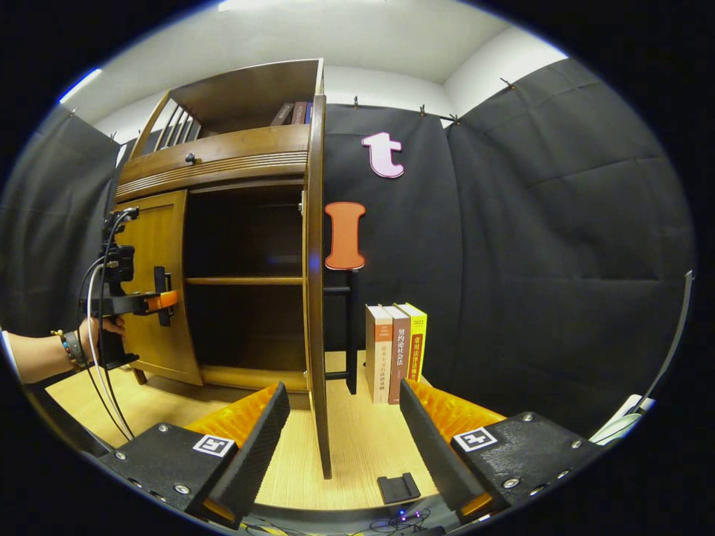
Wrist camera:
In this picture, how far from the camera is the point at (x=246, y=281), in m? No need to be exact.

That's 0.43 m.

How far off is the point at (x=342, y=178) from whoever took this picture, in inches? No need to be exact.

41 in.

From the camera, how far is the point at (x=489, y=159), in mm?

866 mm from the camera.

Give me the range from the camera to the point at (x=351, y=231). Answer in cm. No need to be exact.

About 104 cm.

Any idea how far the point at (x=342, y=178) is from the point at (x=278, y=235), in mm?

471 mm

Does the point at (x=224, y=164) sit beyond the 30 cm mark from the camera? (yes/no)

yes

